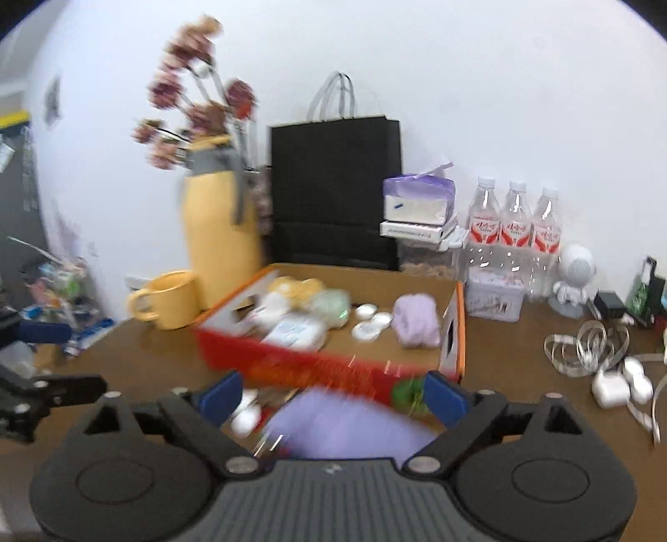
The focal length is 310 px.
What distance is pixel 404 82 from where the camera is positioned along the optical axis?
1.554 ft

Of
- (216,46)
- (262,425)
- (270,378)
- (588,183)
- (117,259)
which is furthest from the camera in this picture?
(117,259)

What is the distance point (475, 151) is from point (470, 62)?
0.591 ft

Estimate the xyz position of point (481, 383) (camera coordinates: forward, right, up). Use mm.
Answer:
(347, 182, -105)

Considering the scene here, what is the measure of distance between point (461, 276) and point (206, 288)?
451 mm

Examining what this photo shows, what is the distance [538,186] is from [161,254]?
3.752 ft

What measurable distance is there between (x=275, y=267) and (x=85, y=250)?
153.4 cm

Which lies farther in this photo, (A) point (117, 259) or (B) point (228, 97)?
(A) point (117, 259)

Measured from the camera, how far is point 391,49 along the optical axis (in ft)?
1.470

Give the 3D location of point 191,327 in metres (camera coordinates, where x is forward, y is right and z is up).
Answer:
(0.497, -0.250, -0.049)

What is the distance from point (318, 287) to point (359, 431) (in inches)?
10.74

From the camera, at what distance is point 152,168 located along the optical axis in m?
0.838

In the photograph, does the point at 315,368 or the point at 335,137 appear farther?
the point at 335,137

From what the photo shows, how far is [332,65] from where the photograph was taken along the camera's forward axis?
505 mm

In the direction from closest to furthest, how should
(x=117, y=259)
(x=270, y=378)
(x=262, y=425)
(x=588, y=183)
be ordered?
1. (x=262, y=425)
2. (x=270, y=378)
3. (x=588, y=183)
4. (x=117, y=259)

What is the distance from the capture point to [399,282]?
1.606 ft

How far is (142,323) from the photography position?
0.516m

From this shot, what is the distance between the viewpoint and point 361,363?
305 mm

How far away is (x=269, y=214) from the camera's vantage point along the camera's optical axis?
60.9 cm

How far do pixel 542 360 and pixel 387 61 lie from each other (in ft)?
1.932

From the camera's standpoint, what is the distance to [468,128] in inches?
18.49

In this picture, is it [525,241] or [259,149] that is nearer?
[525,241]

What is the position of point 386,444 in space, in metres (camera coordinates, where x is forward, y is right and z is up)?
(0.261, 0.047, -0.133)
